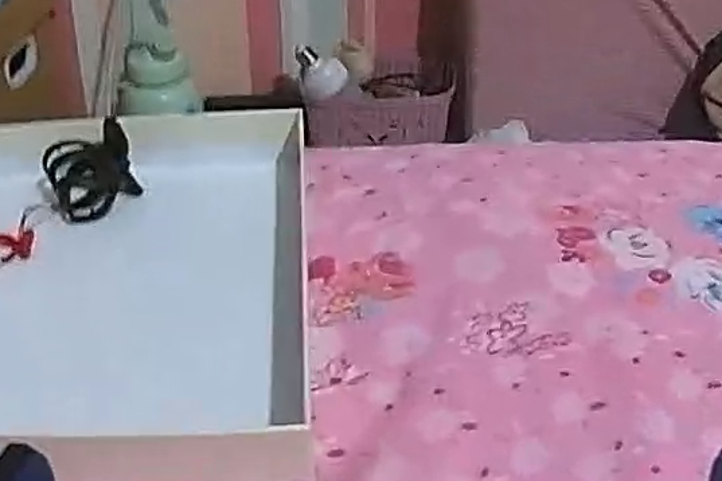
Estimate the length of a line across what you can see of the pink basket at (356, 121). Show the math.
Actual size ≈ 18.5 cm
Opposite edges: (306, 105), (452, 101)
Size in pixels = √((452 - 306)² + (105 - 101)²) = 146 px
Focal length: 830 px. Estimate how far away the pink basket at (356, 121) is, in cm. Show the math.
Distance from the camera = focal length × actual size / size in pixels = 830 × 18.5 / 146 = 105.2 cm
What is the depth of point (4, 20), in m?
0.883
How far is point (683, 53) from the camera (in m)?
1.012
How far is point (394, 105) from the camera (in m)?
1.042
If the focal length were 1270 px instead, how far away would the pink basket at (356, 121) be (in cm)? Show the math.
Distance from the camera = focal length × actual size / size in pixels = 1270 × 18.5 / 146 = 160.9 cm
